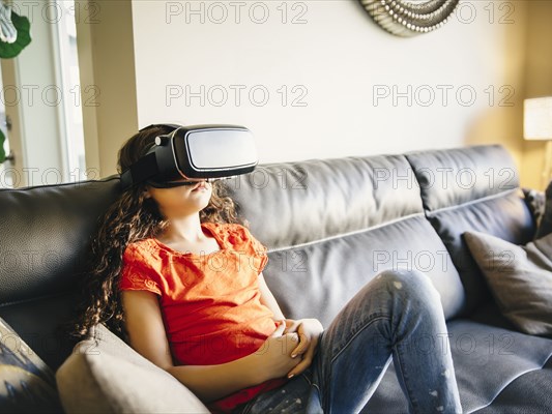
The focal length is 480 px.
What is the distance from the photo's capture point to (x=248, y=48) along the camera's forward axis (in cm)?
152

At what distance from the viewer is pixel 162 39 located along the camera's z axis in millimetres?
1325

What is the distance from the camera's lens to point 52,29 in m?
1.80

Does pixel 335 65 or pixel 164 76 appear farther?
pixel 335 65

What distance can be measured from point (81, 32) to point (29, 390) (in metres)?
1.14

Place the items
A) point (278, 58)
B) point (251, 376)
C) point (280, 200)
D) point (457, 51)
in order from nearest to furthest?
1. point (251, 376)
2. point (280, 200)
3. point (278, 58)
4. point (457, 51)

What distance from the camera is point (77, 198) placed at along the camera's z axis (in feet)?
3.27

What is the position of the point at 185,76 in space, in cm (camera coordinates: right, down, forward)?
(-26, -38, 139)

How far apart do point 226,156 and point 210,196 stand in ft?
0.88

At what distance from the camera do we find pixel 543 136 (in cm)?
226

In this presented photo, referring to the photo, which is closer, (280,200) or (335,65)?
(280,200)

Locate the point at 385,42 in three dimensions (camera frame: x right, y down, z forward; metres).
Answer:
(0.44, -0.66, 1.95)

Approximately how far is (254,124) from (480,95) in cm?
147

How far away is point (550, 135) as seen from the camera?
87.7 inches

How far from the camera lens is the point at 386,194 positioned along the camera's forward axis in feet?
5.21

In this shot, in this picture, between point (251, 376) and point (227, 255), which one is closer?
point (251, 376)

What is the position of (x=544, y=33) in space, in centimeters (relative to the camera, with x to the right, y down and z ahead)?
(147, -95, 267)

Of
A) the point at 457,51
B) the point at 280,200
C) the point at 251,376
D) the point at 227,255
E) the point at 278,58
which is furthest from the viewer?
the point at 457,51

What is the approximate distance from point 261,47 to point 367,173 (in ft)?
1.75

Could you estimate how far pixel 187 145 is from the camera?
85cm

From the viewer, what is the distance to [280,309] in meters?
1.18

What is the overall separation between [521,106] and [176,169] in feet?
8.37

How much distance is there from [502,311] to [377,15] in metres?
1.15
